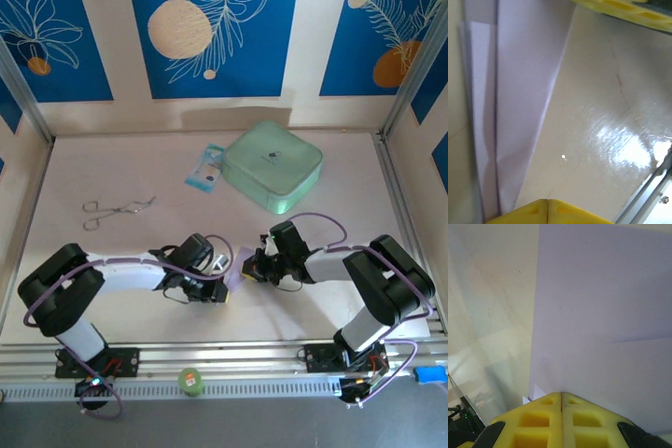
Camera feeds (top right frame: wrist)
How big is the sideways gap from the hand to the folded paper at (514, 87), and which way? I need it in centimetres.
1.4cm to the left to line up with the folded paper at (514, 87).

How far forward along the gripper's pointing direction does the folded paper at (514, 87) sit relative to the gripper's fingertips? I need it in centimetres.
It's 1.5cm.

